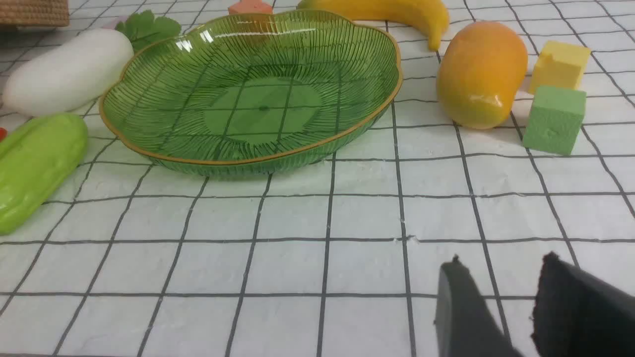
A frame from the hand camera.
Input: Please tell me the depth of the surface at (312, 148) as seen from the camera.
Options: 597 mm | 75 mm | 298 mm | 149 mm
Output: 298 mm
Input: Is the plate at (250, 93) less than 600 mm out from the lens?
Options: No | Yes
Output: Yes
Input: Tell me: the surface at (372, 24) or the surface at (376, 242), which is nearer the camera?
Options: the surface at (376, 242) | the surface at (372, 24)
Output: the surface at (376, 242)
